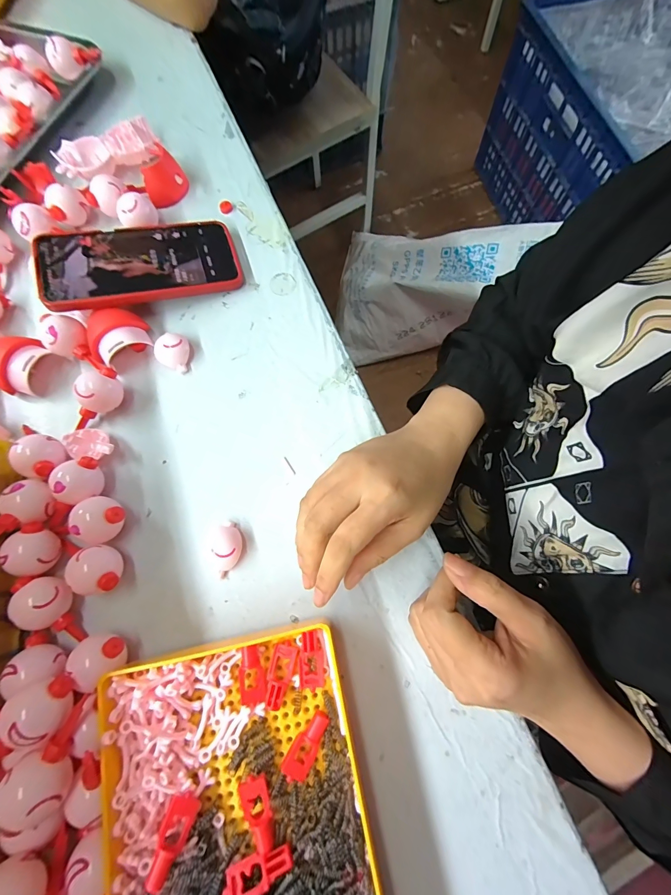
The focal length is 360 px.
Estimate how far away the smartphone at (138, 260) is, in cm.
32.3
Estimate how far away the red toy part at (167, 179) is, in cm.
35.9
